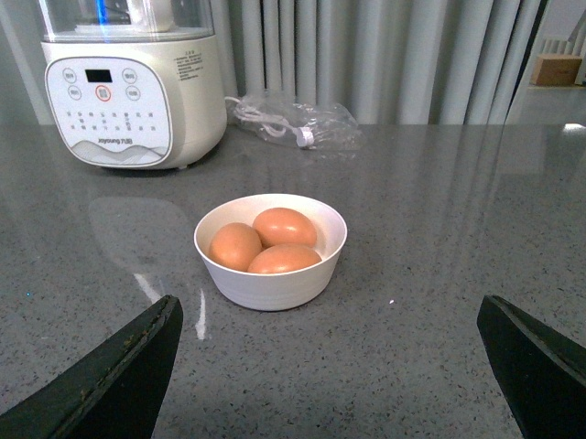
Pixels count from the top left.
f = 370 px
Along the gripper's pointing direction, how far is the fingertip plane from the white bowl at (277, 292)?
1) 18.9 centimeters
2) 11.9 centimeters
2) 11.9 centimeters

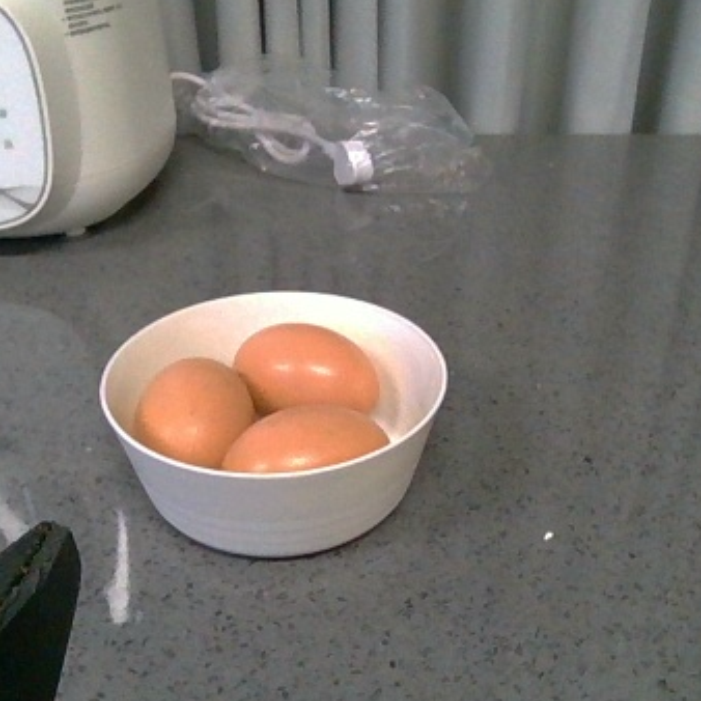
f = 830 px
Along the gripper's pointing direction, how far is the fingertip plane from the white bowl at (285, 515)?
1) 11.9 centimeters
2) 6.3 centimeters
1) 11.9 centimeters

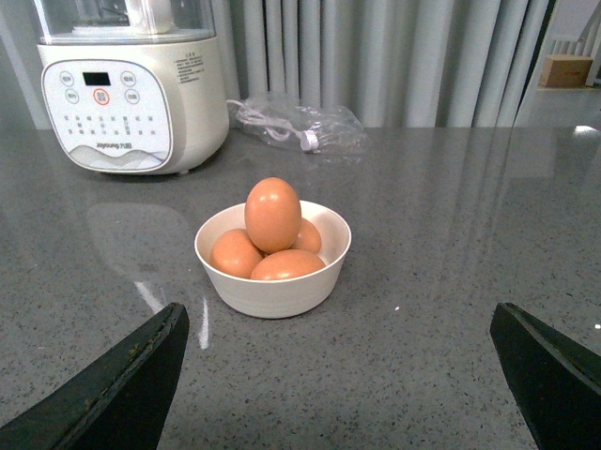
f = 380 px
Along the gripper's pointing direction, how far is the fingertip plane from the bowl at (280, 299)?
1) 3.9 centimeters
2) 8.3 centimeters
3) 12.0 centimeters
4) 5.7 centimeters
3) 12.0 centimeters

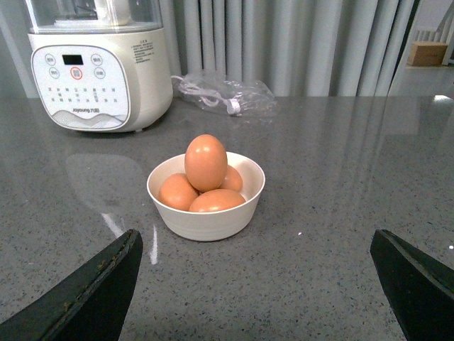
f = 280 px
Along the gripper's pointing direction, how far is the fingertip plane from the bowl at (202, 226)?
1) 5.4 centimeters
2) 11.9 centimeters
2) 11.9 centimeters

